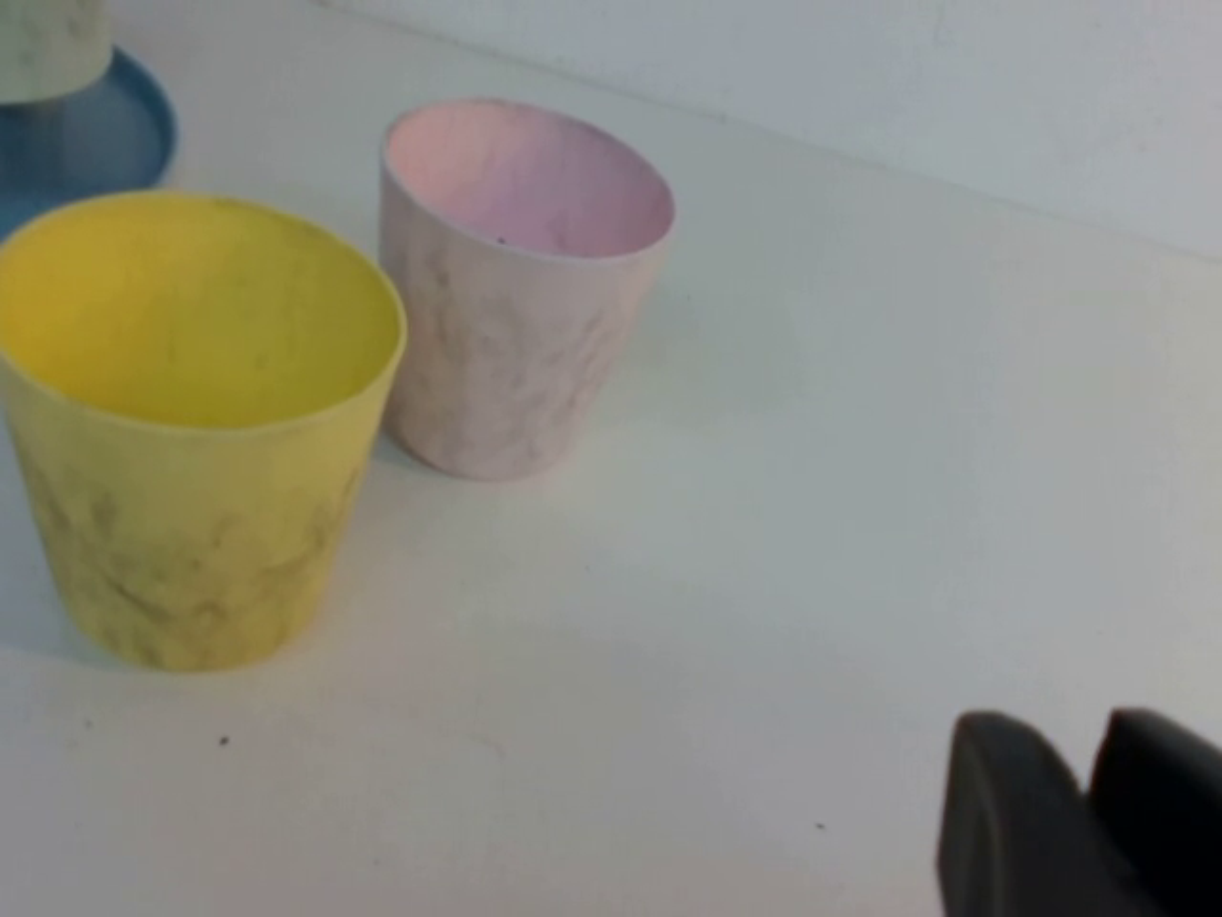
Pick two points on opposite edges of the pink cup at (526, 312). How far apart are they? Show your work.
True size ~ 10.8 cm
Opposite edges: (526, 106), (526, 474)
Size in pixels = 474 - 106 = 368 px
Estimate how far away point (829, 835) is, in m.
0.29
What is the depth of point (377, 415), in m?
0.24
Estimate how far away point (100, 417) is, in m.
0.20
